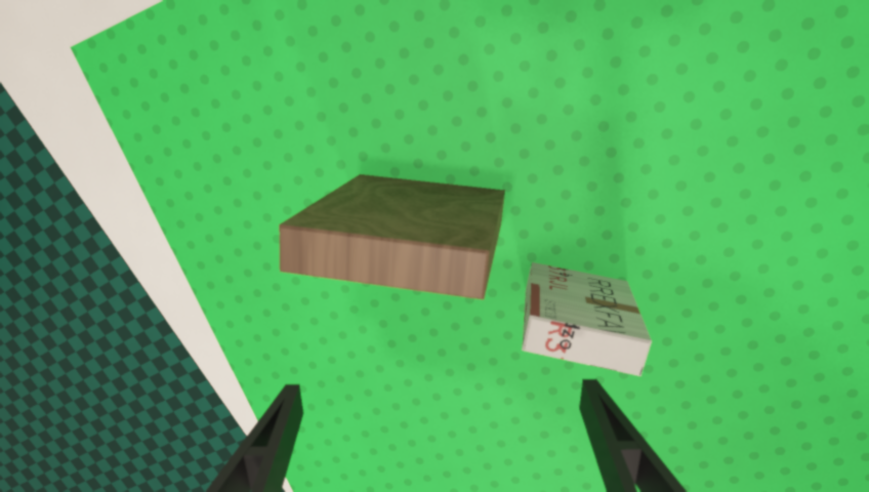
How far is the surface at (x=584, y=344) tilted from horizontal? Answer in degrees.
0 degrees

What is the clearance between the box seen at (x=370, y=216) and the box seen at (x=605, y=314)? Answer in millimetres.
20 mm

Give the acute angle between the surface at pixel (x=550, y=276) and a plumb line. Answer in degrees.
0 degrees

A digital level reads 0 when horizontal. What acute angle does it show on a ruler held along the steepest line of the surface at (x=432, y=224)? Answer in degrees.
90 degrees

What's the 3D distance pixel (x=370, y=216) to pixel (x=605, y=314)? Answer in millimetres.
87 mm

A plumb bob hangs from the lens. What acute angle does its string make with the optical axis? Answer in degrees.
20 degrees

